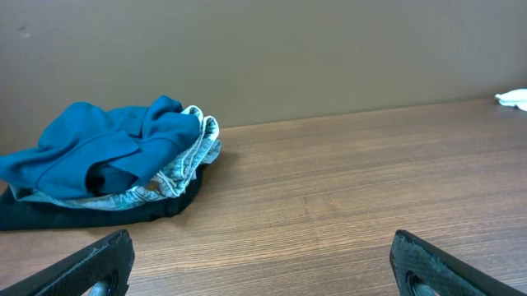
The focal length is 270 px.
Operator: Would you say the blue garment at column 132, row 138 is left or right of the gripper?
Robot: left
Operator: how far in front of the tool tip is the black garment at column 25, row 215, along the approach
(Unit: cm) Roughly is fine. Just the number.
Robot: 21
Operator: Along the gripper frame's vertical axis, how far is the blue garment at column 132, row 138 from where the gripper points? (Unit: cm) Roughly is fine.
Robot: 8 down
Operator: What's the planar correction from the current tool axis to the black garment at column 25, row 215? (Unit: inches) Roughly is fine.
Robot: 13 left / 7 down
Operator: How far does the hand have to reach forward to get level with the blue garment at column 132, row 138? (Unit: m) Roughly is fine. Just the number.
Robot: 0.27
